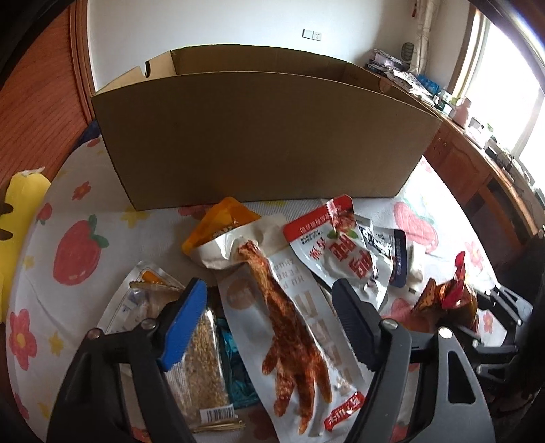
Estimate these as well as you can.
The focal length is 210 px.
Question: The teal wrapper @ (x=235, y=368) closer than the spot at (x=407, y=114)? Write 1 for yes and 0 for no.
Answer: 1

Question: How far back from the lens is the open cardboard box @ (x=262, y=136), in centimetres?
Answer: 14.4 centimetres

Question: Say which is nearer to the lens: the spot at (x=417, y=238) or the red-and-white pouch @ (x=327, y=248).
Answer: the red-and-white pouch @ (x=327, y=248)

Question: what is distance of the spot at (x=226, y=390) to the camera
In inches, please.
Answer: 3.5 inches

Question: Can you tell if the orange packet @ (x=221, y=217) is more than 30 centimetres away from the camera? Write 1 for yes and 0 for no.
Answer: 0

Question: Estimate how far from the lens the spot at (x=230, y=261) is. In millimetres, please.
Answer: 119 millimetres

